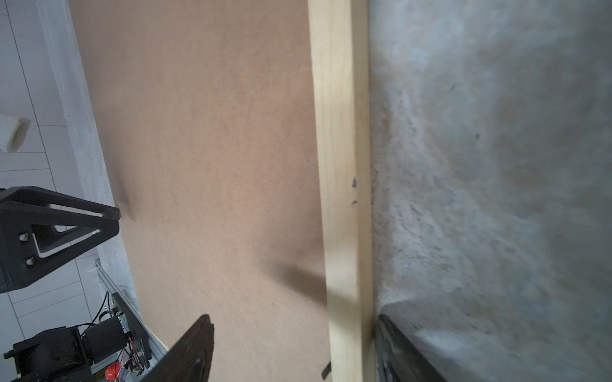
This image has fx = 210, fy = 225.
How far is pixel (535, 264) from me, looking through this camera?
61 millimeters
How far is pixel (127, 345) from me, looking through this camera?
423 millimeters
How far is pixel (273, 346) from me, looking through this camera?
138 millimeters
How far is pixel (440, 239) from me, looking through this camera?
74 millimeters
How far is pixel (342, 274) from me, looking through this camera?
91 millimeters
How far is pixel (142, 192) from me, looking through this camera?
231 millimeters
